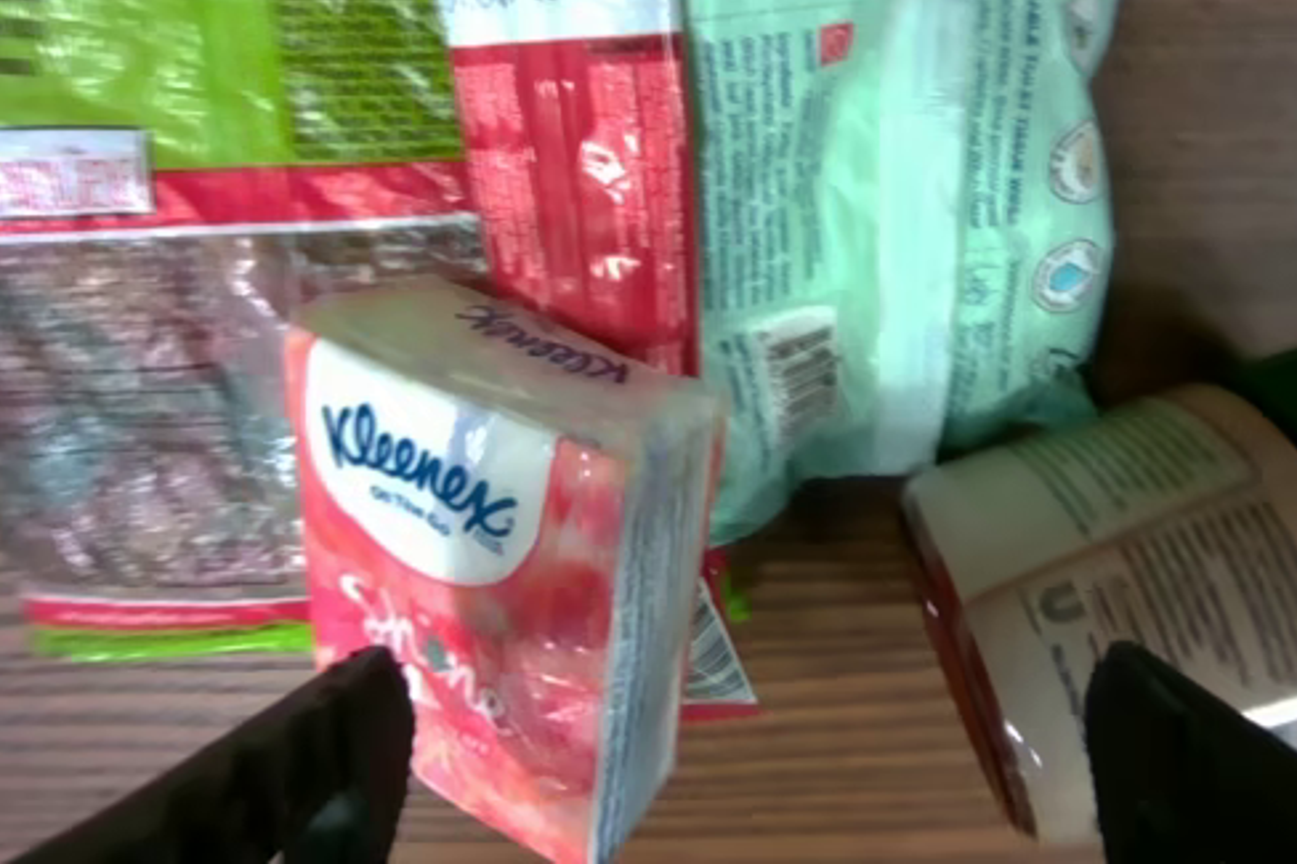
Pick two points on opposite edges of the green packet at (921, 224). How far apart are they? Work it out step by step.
Actual size ~ 6.4 cm
Opposite edges: (702, 224), (1109, 224)
Apparent size = 1109 - 702 = 407 px
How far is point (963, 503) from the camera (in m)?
0.142
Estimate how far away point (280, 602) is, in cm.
15.3
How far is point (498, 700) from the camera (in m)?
0.112
